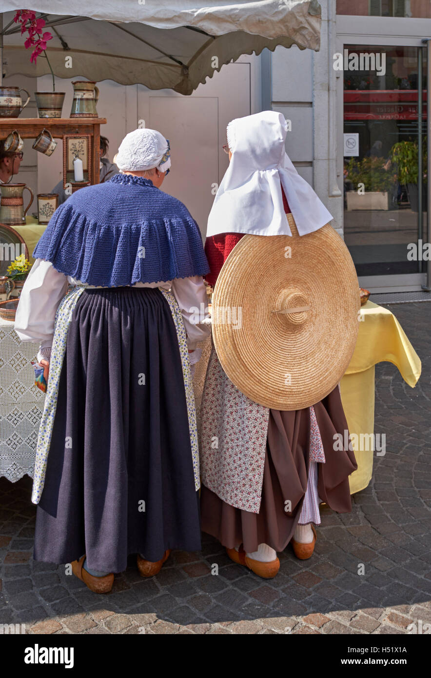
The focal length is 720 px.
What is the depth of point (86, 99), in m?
4.402
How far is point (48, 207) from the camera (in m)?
4.535
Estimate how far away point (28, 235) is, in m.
4.387
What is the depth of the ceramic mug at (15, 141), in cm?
426.2
